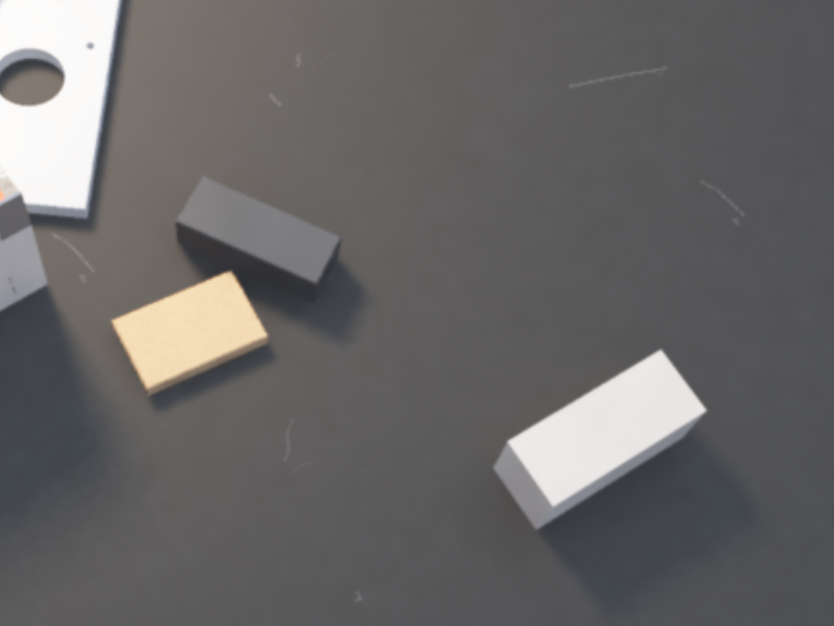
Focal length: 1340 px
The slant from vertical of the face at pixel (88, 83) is 90 degrees.
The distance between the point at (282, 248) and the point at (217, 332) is 4.7 cm.
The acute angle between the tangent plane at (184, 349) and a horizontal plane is 0 degrees.
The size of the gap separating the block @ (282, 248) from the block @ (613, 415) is 11.0 cm.
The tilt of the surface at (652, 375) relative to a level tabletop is 0 degrees.
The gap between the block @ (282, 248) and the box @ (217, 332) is 0.5 cm.
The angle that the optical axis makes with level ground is 63 degrees.
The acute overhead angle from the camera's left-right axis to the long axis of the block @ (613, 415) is 33 degrees.
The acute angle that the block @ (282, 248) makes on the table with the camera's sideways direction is 23 degrees.
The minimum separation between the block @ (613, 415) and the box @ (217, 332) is 11.5 cm.
